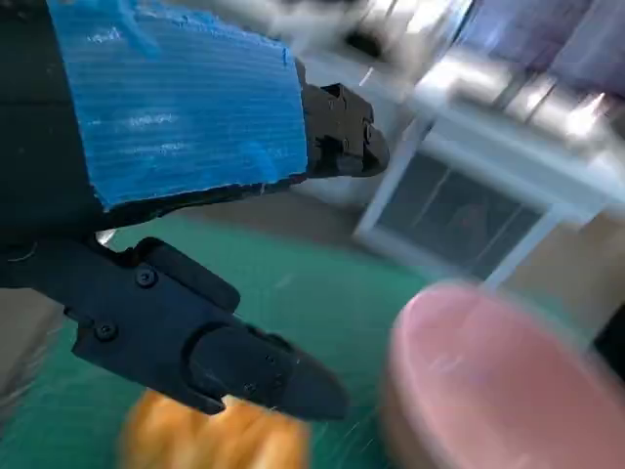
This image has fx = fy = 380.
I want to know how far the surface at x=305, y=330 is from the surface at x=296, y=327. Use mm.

9mm

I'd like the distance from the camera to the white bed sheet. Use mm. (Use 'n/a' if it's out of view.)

n/a

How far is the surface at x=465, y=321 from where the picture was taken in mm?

343mm

